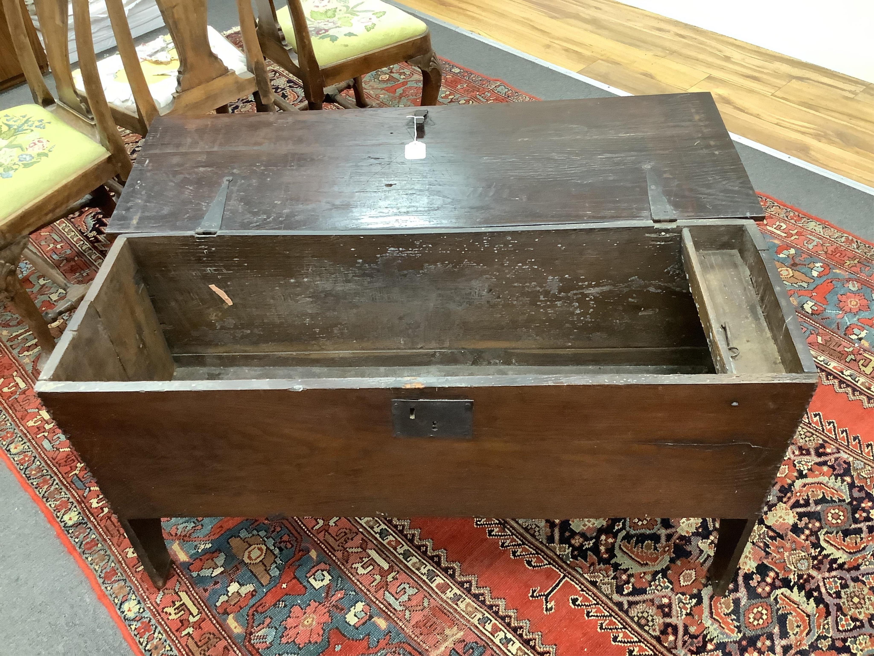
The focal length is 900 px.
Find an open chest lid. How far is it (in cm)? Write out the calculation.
Position in the image: (449, 172)
Edge pixels: (129, 183), (738, 157)
Size in the image = √((738 − 129)² + (183 − 157)²) = 610 px
Physical size ≈ 107.8 cm
Distance = focal length × physical size / size in the image = 900 × 107.8 / 610 = 159.0 cm
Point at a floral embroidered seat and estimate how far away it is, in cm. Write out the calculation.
Position in the image: (156, 71)
Edge pixels: (79, 90), (237, 50)
Size in the image = √((237 − 79)² + (90 − 50)²) = 163 px
Physical size ≈ 36.9 cm
Distance = focal length × physical size / size in the image = 900 × 36.9 / 163 = 203.7 cm
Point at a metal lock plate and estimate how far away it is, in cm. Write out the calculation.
Position in the image: (433, 418)
Edge pixels: (392, 416), (473, 419)
Size in the image = √((473 − 392)² + (419 − 416)²) = 81 px
Physical size ≈ 11.1 cm
Distance = focal length × physical size / size in the image = 900 × 11.1 / 81 = 123.3 cm
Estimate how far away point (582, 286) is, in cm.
160.0
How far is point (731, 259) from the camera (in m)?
1.484
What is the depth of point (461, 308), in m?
1.649
